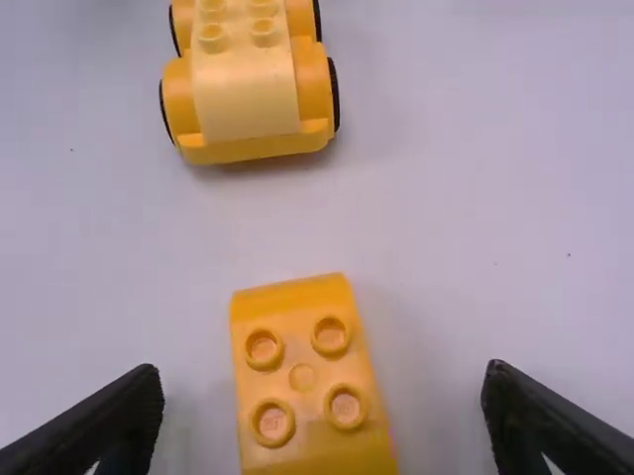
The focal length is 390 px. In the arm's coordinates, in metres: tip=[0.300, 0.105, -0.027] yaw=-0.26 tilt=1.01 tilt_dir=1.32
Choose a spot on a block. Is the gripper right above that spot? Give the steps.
Block: pixel (309, 380)
Where the gripper would land: (321, 384)
Error right in the image ≈ -0.003 m
Error up in the image ≈ -0.002 m
Image right, in the arm's axes = (cos(yaw), sin(yaw)) = (cos(-0.26), sin(-0.26)) = (0.966, -0.257)
Image up, in the arm's axes = (-sin(yaw), cos(yaw)) = (0.257, 0.966)
Move = error right * image right + error up * image up = -0.003 * (0.966, -0.257) + (-0.002) * (0.257, 0.966) = (-0.003, -0.001) m
New position = tip + move = (0.300, 0.105) + (-0.003, -0.001) = (0.297, 0.104) m
Length of the move = sqrt((-0.003)^2 + (-0.001)^2) = 0.003 m
Lined up (within 0.02 m)? 0.003 < 0.02, so yes
